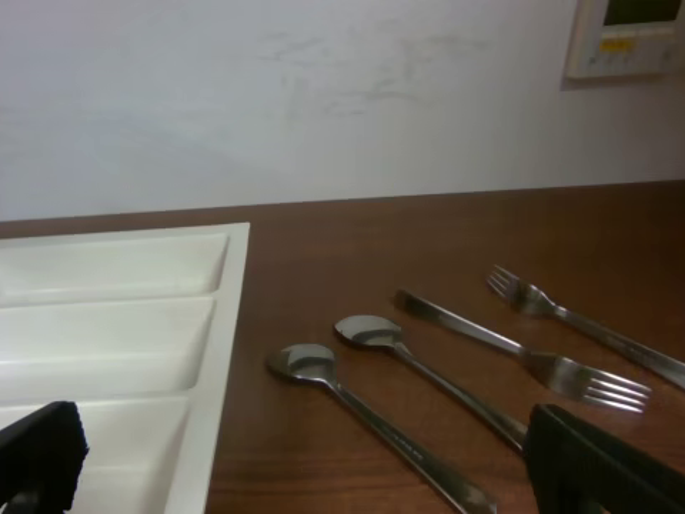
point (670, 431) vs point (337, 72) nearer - point (670, 431)
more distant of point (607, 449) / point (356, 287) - point (356, 287)
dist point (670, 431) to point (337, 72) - 45.3 cm
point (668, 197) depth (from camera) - 61.5 cm
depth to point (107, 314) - 32.5 cm
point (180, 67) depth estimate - 52.3 cm
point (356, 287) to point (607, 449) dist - 36.9 cm
